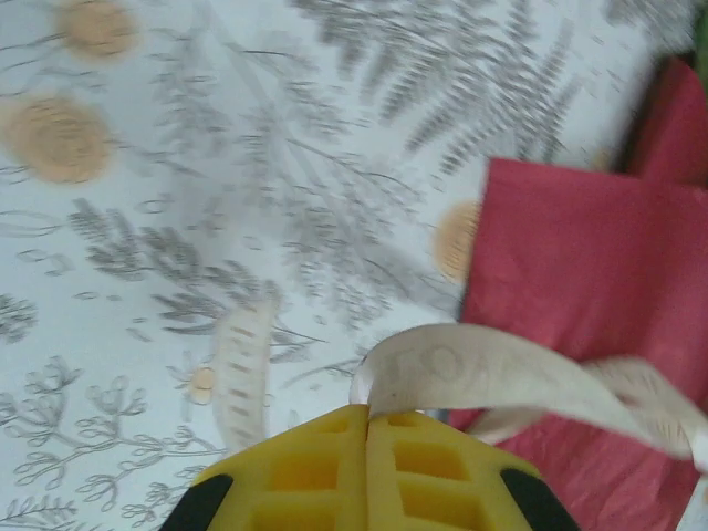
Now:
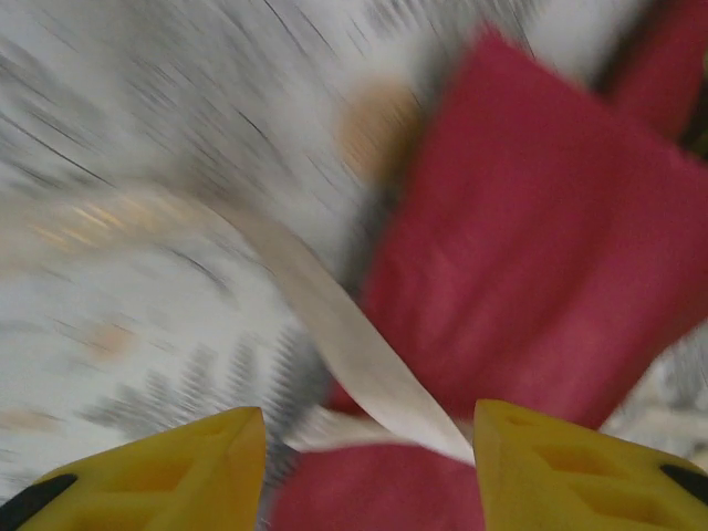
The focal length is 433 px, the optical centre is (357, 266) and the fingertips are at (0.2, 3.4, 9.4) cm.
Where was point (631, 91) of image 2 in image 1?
[654, 158]
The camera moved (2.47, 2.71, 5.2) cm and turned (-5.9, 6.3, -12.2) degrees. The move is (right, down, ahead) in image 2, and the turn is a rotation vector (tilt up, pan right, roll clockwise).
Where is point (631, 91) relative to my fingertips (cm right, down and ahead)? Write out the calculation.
Same point in image 1: (654, 158)
Lens distortion: small
Corrected for the turn = (654, 158) rotated by (5.9, -6.3, 12.2) degrees = (614, 177)
Parallax in y = 177 − 91 = 86 px
Pixels from centre = 177 − 266 = -89 px
Depth = (focal length × move down − pixels from centre × move ahead) ÷ parallax = (433 × 2.71 − (-89) × 5.2) ÷ 86 = (1173.43 − (-462.8)) ÷ 86 = 1636.23 ÷ 86 = 19.0 cm
Right of the camera ≈ 12.2 cm
Down from the camera ≈ -7.8 cm
Offset = (right, down, depth) − fingertips = (12.2, -7.8, 19.0) − (0.2, 3.4, 9.4) = (12.0, -11.2, 9.6) cm
Between the fingers? no
